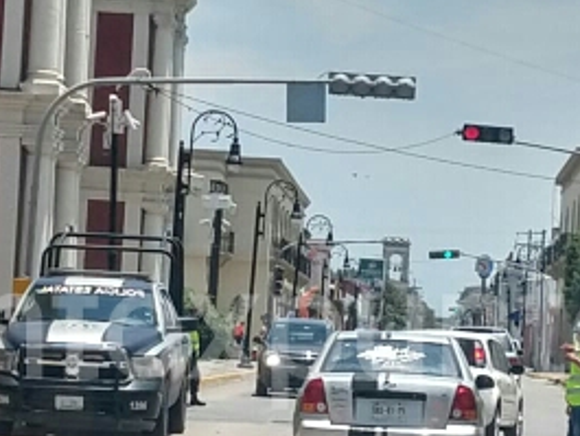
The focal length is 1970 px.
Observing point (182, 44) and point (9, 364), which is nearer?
point (9, 364)

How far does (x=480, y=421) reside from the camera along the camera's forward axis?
18.4m

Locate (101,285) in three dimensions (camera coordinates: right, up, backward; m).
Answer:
(-2.35, -0.85, -24.72)

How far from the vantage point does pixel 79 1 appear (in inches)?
2013

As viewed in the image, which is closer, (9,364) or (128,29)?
(9,364)

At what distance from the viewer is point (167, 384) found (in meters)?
23.8

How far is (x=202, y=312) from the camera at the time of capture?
223 feet

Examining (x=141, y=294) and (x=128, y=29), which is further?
(x=128, y=29)

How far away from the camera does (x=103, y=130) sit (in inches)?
2592

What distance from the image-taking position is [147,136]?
66.8 m

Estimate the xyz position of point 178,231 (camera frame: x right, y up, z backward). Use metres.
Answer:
(-2.72, -0.32, -48.10)

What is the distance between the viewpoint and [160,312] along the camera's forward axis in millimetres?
24650

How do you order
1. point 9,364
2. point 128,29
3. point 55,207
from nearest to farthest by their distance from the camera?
point 9,364 → point 55,207 → point 128,29

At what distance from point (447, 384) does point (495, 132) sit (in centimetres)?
2125

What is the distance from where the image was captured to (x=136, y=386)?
23084 mm

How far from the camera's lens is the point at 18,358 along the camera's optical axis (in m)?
23.1

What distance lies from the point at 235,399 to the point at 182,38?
30.7 metres

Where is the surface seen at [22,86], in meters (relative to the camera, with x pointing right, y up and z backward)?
(-6.30, 3.09, -46.91)

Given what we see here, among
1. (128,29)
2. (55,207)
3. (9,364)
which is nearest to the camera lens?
(9,364)

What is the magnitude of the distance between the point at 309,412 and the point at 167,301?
7.52 meters

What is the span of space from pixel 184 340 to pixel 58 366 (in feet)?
10.7

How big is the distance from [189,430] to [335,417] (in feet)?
31.4

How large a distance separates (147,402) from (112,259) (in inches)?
1095
